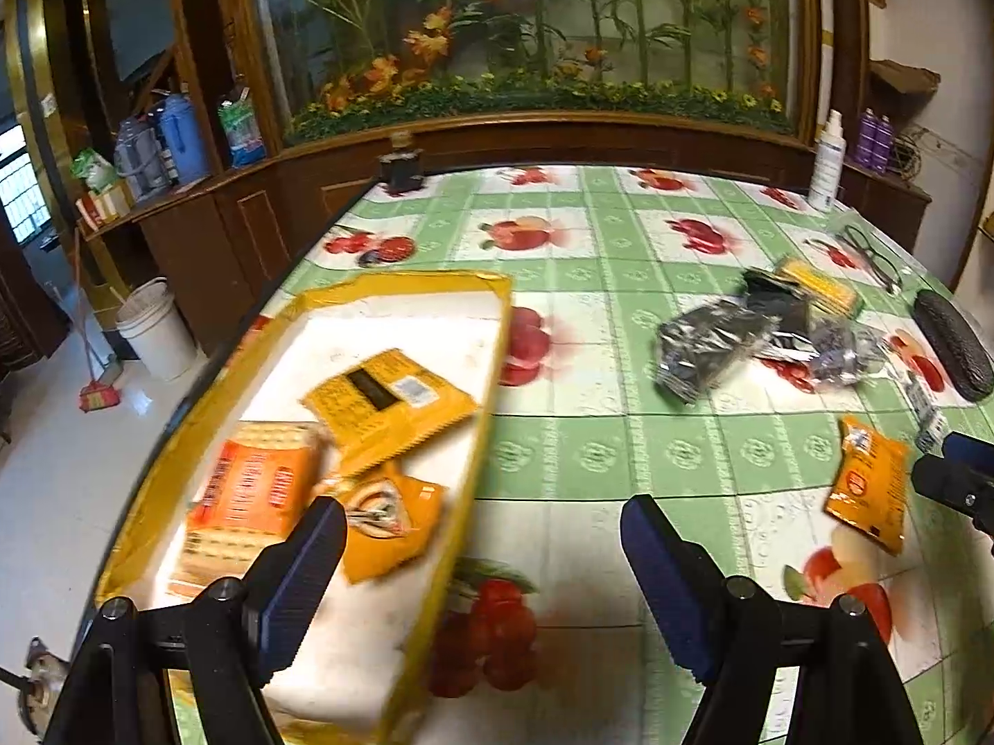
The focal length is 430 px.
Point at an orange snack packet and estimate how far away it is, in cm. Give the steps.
Location: (378, 409)
Edges: (330, 434), (440, 377)
Apparent size = sqrt((440 - 330)^2 + (434 - 377)^2) = 124 px
Physical size: about 6.8 cm
Depth = focal length * physical size / apparent size = 430 * 6.8 / 124 = 23.6 cm
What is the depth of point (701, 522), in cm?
19.2
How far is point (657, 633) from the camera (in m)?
0.16
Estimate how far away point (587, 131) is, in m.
1.07
